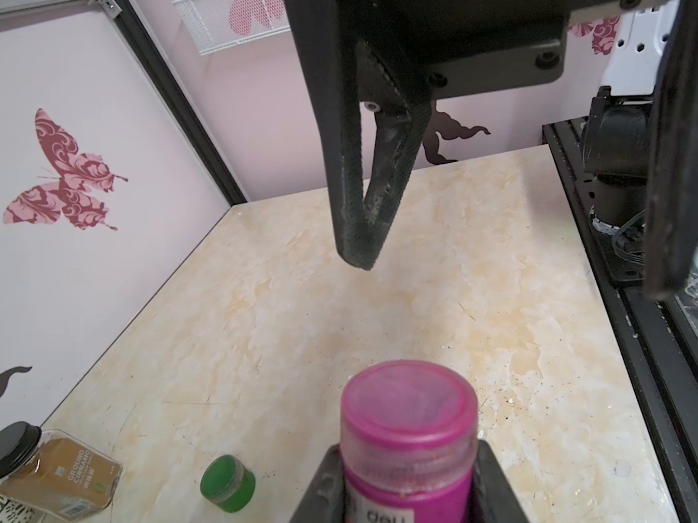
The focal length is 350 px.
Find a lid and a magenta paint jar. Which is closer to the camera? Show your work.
Lid: pixel (9, 450), depth ≈ 29.4 cm
Magenta paint jar: pixel (409, 404), depth ≈ 8.2 cm
Comparison: 8.2 < 29.4
Answer: magenta paint jar
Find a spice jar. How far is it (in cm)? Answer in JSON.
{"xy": [43, 469], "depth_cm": 30.5}
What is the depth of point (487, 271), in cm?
44.3
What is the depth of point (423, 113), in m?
0.144
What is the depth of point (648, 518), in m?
0.233
